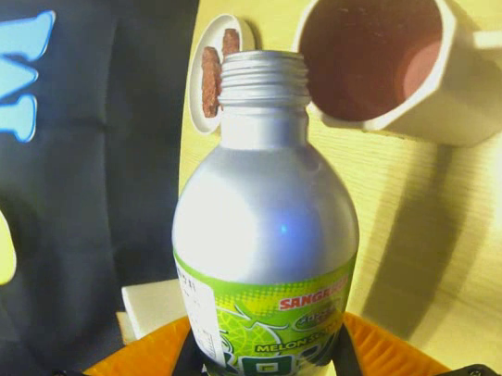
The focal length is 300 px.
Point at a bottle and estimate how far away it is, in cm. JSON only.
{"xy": [265, 220], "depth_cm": 7.9}
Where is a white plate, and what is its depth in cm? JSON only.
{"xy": [224, 21], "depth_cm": 39.6}
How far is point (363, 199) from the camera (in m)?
0.242
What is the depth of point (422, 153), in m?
0.190
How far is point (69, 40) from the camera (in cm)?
48.3
